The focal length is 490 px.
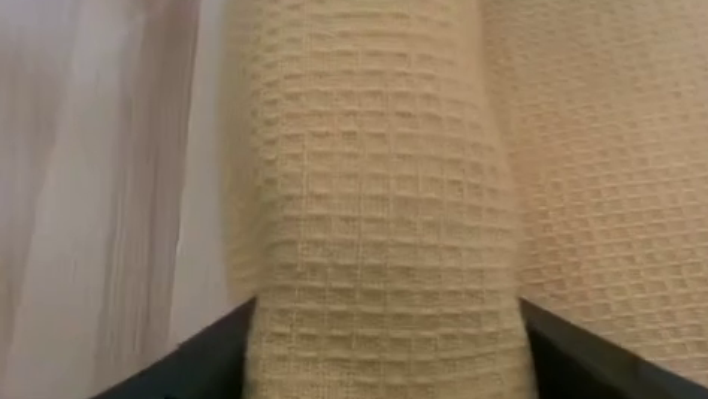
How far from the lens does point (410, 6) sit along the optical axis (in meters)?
0.102

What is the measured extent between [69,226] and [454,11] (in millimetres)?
121

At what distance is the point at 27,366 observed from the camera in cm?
12.3

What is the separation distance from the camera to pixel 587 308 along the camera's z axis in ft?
0.356

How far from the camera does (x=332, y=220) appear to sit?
85mm

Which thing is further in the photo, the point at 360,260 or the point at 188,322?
the point at 188,322

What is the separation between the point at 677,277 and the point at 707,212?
0.019 meters

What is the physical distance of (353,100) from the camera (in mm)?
93

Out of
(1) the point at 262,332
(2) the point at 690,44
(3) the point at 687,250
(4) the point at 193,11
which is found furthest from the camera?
(4) the point at 193,11

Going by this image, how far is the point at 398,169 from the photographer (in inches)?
3.50

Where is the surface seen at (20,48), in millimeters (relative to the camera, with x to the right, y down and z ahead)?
(-121, -55, 175)

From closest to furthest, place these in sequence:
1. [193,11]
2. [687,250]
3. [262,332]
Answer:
[262,332] → [687,250] → [193,11]

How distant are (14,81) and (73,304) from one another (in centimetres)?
9.1

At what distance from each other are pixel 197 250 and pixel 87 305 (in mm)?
34

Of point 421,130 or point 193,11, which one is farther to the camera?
point 193,11

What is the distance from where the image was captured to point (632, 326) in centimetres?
10.6

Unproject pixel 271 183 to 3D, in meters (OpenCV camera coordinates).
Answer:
(-0.016, -0.003, 0.090)

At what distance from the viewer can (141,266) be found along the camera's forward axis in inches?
5.16

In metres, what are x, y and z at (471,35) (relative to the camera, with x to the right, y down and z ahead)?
(0.027, -0.038, 0.114)

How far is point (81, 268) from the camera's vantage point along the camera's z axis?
0.438 ft

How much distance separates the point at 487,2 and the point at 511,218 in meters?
0.085

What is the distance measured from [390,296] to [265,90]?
0.048 meters

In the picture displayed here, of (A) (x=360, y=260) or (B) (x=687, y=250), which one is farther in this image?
(B) (x=687, y=250)
